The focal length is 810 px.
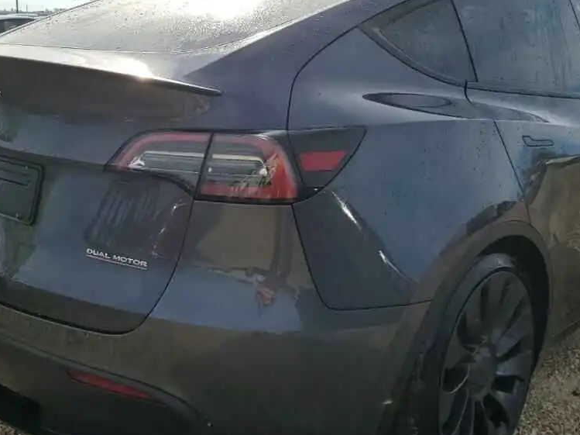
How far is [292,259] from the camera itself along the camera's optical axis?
6.08 ft

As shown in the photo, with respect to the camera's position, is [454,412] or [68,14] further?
[68,14]

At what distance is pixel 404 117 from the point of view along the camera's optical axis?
2.11 metres

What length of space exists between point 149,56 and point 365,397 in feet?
3.32

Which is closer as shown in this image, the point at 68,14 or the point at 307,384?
the point at 307,384

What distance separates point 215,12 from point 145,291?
2.91 ft

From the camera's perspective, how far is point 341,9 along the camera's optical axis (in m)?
2.21

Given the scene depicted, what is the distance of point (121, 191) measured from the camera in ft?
6.34

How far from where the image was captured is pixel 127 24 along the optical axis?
2.42m

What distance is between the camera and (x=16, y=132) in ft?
7.00

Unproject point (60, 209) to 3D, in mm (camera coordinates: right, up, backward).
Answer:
(-560, 19, -2025)

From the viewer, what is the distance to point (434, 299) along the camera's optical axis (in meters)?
2.10

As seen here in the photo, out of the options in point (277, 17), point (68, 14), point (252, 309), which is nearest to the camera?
point (252, 309)

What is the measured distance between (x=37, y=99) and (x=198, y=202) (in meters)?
0.56

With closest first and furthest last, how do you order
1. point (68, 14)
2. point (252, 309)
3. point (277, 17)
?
point (252, 309) → point (277, 17) → point (68, 14)

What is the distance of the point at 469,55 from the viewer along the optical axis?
248 cm

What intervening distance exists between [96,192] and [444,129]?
93cm

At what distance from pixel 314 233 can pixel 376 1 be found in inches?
31.0

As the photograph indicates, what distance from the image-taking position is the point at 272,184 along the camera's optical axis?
184 cm

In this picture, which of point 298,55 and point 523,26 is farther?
point 523,26

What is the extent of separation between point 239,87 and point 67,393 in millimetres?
854

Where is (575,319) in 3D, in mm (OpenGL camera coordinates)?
(1077, -385, -3014)

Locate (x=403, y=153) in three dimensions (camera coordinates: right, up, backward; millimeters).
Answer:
(290, 162, -2057)
